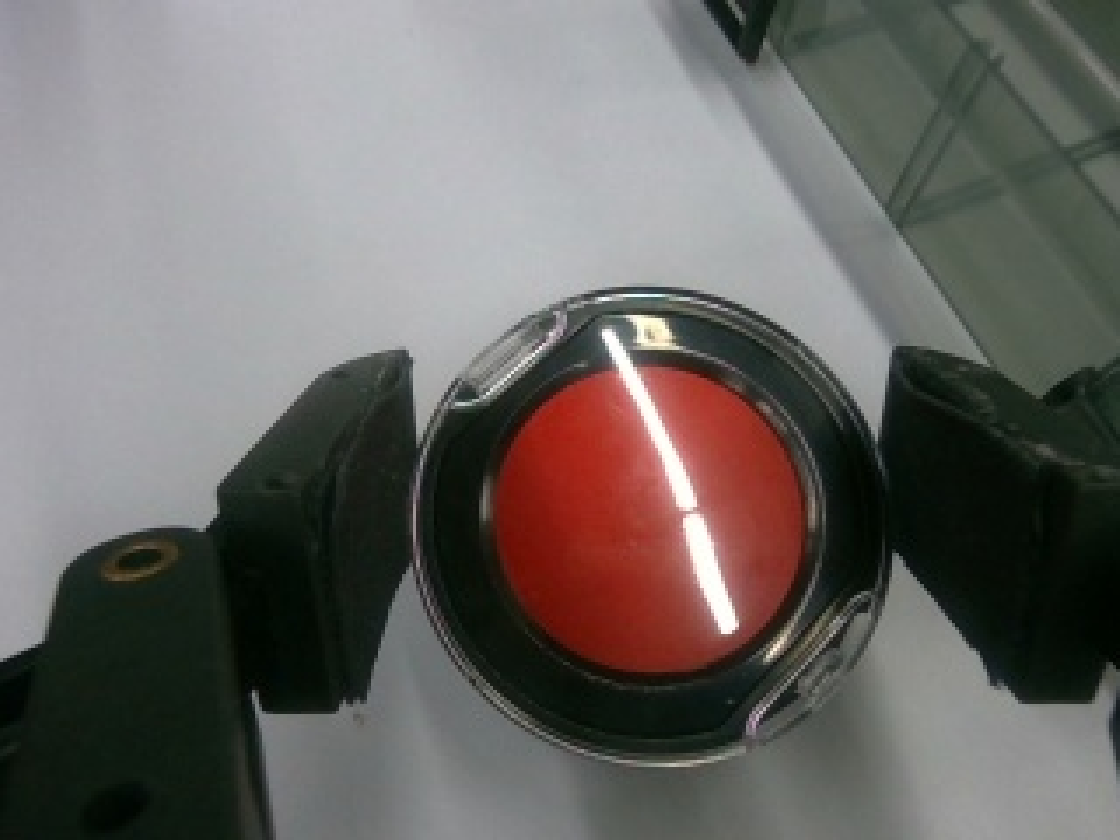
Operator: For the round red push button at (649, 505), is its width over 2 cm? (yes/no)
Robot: yes
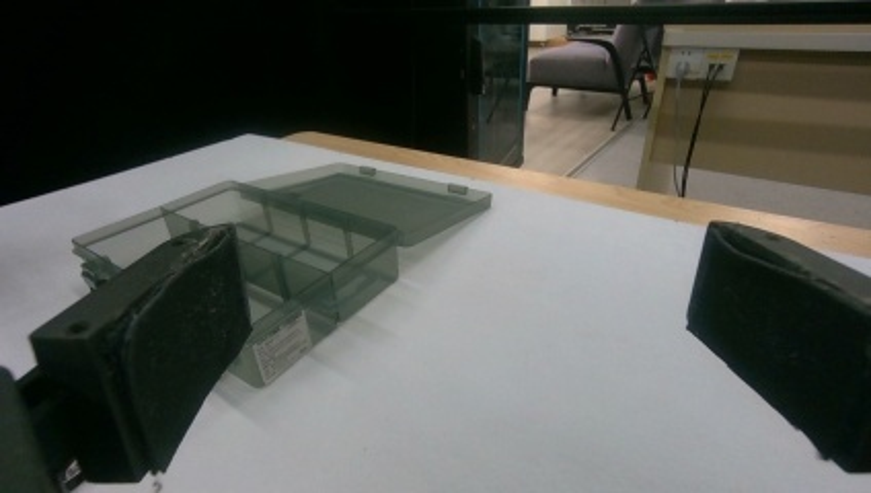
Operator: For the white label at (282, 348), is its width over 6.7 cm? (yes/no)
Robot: no
